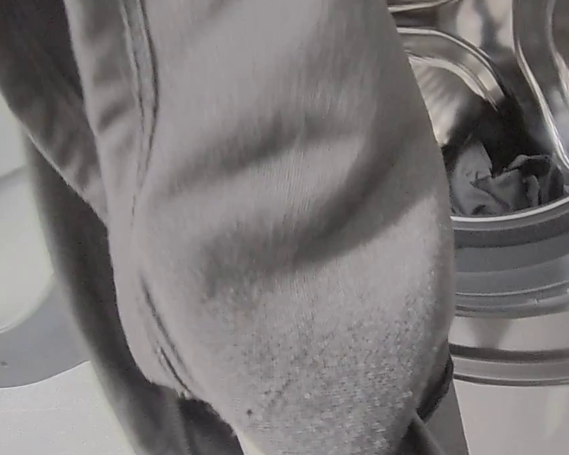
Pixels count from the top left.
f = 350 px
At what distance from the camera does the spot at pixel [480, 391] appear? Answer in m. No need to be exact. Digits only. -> 0.22
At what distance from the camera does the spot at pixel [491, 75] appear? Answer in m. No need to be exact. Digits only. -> 0.35
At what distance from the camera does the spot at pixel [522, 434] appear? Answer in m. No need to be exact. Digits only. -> 0.22
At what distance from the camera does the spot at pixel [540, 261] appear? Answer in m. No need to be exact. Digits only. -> 0.16
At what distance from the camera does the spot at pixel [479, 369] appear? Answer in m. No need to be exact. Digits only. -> 0.21
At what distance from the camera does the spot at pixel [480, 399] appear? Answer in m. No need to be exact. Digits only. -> 0.23
